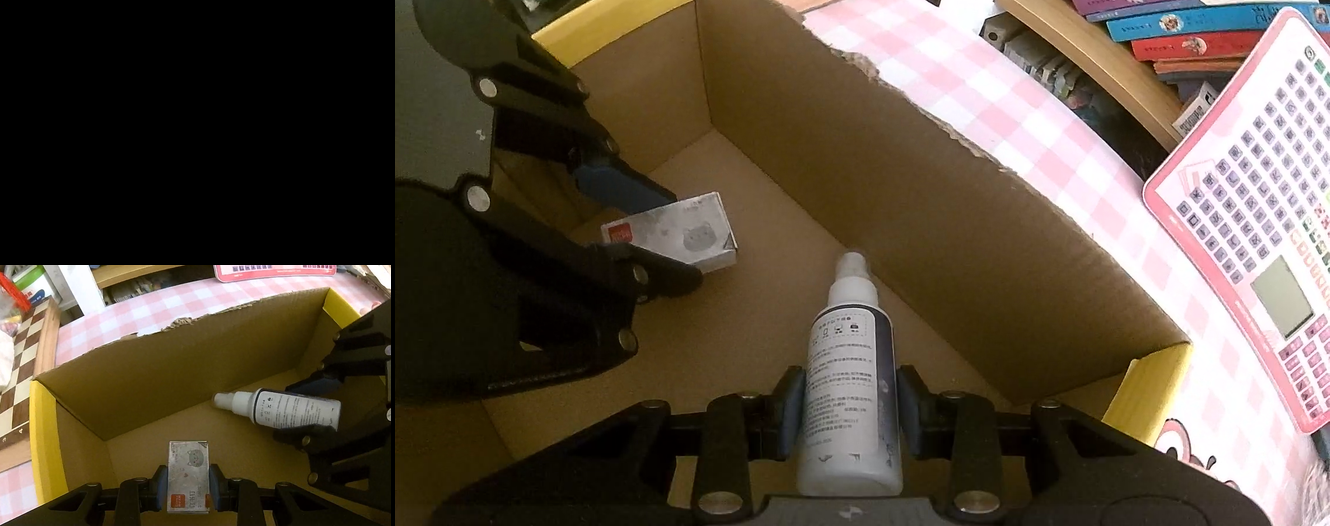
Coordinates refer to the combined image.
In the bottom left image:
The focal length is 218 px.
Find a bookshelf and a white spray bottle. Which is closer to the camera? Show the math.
Bookshelf: pixel (146, 266), depth ≈ 30.2 cm
White spray bottle: pixel (285, 408), depth ≈ 15.4 cm
Depths: 15.4 < 30.2
Closer to the camera: white spray bottle
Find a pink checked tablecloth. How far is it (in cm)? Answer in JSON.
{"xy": [189, 301], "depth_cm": 30.1}
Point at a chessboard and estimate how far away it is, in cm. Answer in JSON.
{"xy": [9, 397], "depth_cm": 19.4}
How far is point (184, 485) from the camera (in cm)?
14.2
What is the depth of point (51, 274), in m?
0.27
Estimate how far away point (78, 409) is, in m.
0.15
